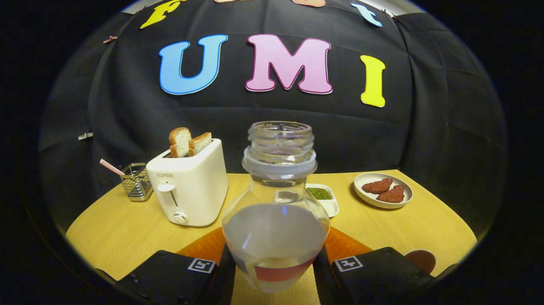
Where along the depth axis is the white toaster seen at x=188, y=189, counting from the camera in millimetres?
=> Roughly 242 mm.
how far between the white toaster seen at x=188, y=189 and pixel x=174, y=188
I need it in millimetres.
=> Roughly 25 mm.
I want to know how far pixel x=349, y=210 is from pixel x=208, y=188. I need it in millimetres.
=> Roughly 319 mm.
